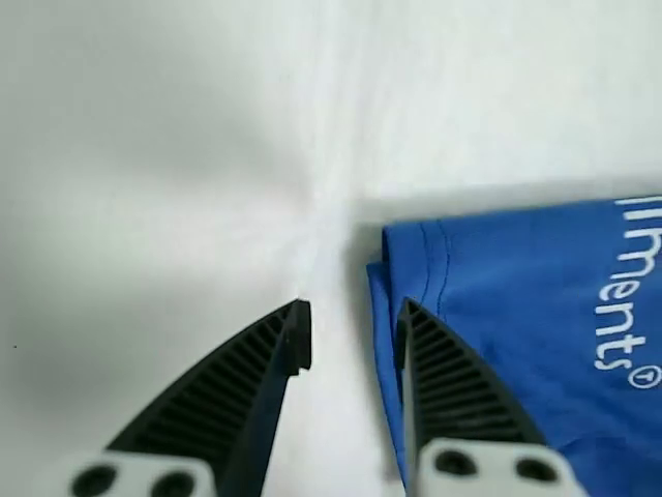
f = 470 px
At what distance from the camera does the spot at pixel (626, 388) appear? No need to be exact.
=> Around 19 centimetres.
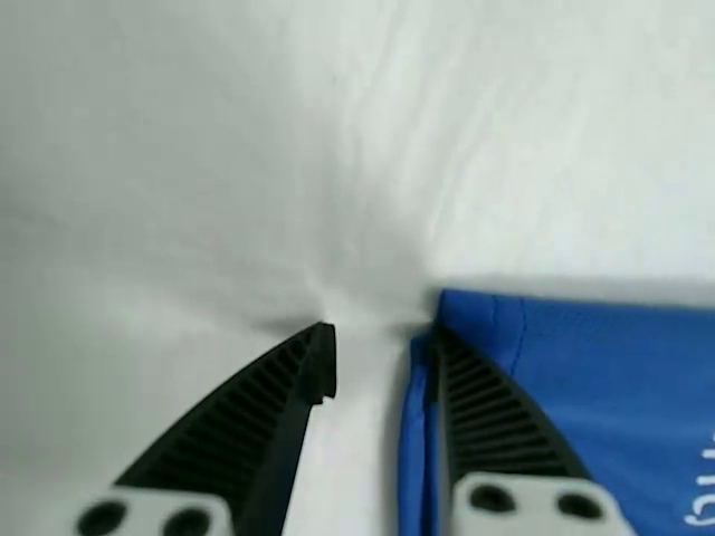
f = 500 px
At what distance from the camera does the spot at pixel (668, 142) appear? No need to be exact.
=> Around 11 centimetres.
